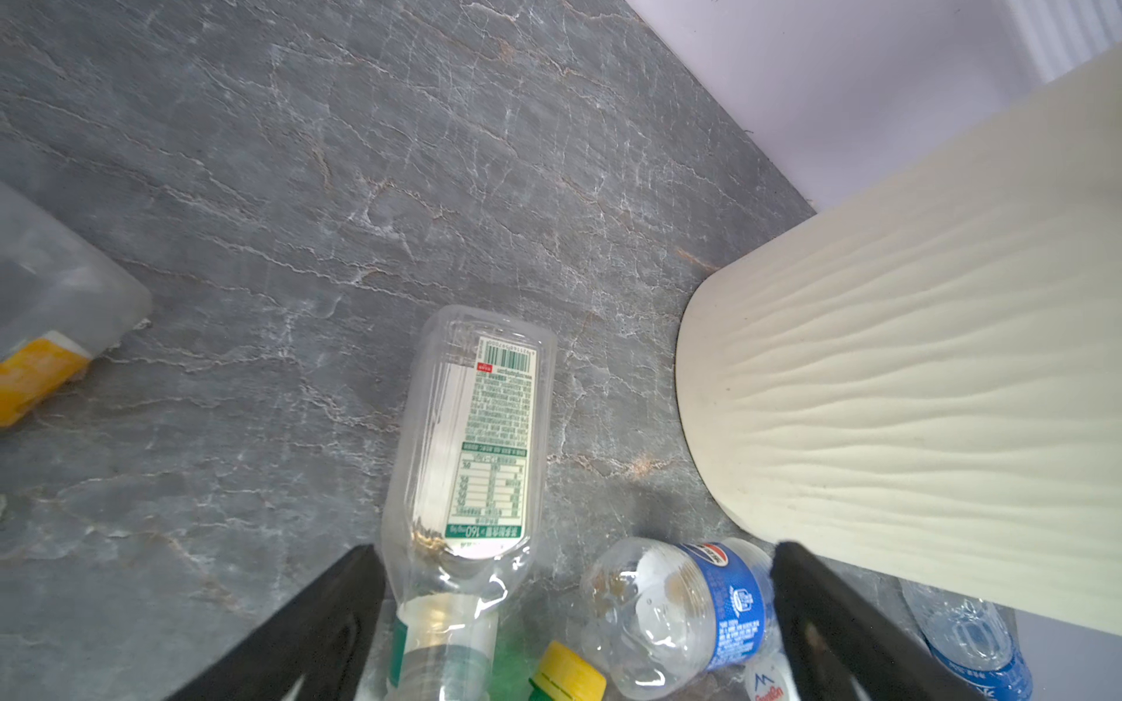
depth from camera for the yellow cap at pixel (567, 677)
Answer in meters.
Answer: About 0.171 meters from the camera.
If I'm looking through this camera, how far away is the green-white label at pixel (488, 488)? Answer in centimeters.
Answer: I'd estimate 15.1 centimeters.
